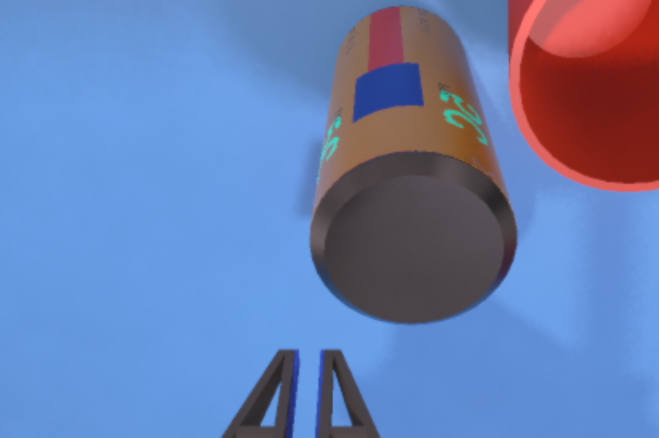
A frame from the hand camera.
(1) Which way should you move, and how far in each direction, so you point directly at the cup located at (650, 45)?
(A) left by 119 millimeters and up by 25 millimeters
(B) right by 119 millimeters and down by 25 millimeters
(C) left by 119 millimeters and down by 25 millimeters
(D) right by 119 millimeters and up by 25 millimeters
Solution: D
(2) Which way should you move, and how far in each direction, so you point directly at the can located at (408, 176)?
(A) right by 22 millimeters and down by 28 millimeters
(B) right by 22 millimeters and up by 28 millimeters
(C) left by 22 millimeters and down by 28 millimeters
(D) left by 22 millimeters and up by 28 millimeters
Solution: B
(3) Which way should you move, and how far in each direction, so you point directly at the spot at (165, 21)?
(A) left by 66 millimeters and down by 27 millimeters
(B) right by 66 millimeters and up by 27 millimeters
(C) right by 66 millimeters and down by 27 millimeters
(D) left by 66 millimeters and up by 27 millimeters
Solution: D
